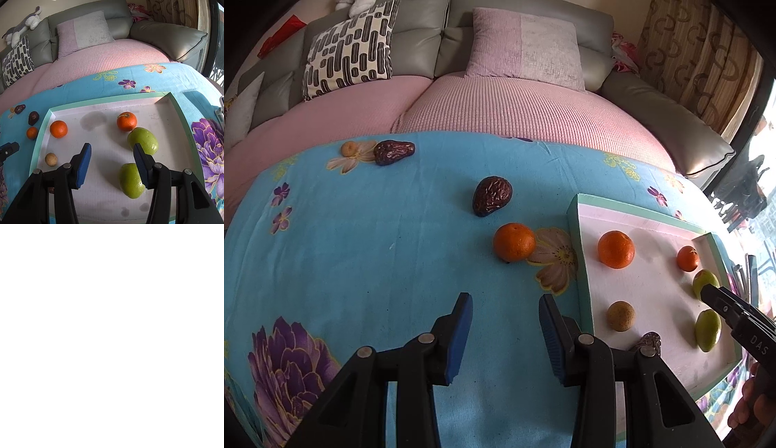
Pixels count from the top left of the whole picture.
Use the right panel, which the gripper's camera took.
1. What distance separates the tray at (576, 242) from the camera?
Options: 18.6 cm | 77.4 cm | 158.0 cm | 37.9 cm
18.6 cm
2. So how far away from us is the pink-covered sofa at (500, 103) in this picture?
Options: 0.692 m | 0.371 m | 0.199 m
0.371 m
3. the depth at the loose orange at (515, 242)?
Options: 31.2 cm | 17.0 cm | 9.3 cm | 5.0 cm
17.0 cm
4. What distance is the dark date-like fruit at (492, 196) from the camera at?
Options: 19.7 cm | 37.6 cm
19.7 cm
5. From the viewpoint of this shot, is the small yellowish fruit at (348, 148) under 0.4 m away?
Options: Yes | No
Yes
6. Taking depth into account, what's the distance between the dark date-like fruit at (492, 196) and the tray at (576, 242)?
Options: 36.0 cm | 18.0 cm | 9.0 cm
9.0 cm
